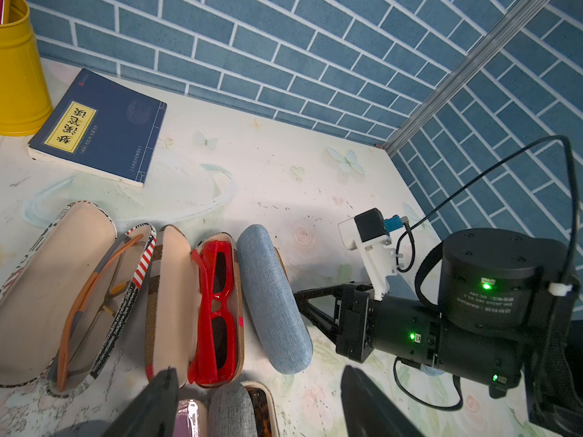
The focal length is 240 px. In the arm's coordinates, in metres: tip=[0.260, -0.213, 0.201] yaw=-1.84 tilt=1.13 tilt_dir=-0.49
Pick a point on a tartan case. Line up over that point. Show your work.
Tartan case: at (167, 295)
Where the gripper would land: (174, 400)
Error right in the image ≈ -0.030 m
Error up in the image ≈ 0.080 m
Image right, in the arm's axes = (cos(yaw), sin(yaw)) = (cos(-1.84), sin(-1.84)) = (-0.266, -0.964)
Image up, in the arm's axes = (-sin(yaw), cos(yaw)) = (0.964, -0.266)
Move = error right · image right + error up · image up = -0.030 · (-0.266, -0.964) + 0.080 · (0.964, -0.266) = (0.085, 0.008) m
New position = tip + move = (0.260, -0.213) + (0.085, 0.008) = (0.345, -0.205) m
Length of the move = √(0.085² + 0.008²) = 0.085 m
Already lined up (within 0.02 m)? 0.085 ≥ 0.02, so no
